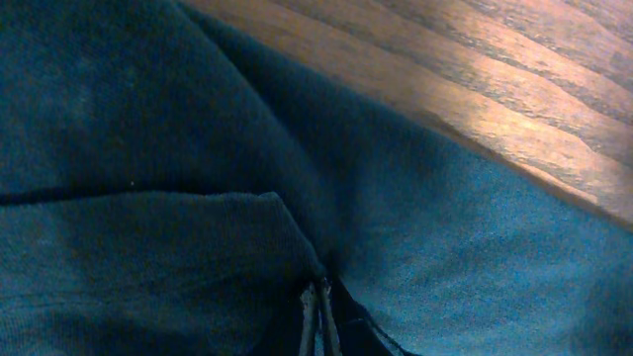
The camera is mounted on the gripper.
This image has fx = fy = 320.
**For the spot at (533, 303) and the spot at (403, 214), whose distance to the camera is larger?**
The spot at (533, 303) is further.

**In this image, which is closer: the spot at (82, 207) or the spot at (416, 241)?**
The spot at (82, 207) is closer to the camera.

**Is the spot at (413, 222) more distant from the camera than 20 centimeters? Write 1 for yes and 0 for no.**
0

**how much further back is the spot at (404, 89) compared to the spot at (16, 24)
In cm, please.**
The spot at (404, 89) is 3 centimeters farther back.

**I want to know how far the spot at (16, 24) is from the spot at (533, 303). In cm, please.**
Looks like 17 centimeters.

**How far is it from the spot at (403, 214) over to the spot at (416, 241) in cm?**
Roughly 1 centimeter in a straight line.

